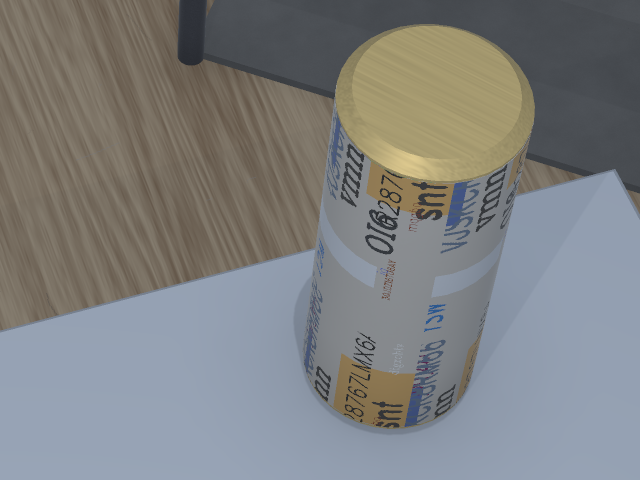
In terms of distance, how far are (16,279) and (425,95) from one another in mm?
964

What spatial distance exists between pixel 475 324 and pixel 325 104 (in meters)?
0.986

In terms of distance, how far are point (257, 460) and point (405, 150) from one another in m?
0.139

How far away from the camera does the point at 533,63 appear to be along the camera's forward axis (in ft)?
5.472

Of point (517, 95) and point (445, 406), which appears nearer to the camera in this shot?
point (517, 95)

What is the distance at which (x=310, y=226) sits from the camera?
1578 millimetres

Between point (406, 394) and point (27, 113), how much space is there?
3.206 ft

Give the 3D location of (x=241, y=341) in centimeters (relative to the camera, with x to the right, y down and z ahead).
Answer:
(-2.4, 3.2, 71.1)

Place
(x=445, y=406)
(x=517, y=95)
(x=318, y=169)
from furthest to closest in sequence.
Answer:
(x=318, y=169), (x=445, y=406), (x=517, y=95)

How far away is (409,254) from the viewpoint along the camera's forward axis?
0.617 meters

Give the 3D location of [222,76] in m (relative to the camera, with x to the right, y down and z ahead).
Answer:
(-0.070, -0.118, 1.648)

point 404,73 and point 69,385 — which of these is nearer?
point 404,73

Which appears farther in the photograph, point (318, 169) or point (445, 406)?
point (318, 169)

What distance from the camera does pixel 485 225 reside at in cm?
61.5

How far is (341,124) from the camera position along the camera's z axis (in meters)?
0.599

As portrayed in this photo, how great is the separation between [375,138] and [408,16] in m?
1.103

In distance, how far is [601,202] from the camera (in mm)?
753

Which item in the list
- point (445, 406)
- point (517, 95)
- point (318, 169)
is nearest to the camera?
point (517, 95)

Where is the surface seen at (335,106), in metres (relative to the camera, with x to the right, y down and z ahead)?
(0.004, -0.035, 0.603)

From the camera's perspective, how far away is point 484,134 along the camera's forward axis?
59.5cm

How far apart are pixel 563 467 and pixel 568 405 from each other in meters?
0.022

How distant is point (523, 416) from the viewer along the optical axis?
703 millimetres

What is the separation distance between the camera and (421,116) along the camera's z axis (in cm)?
59.6
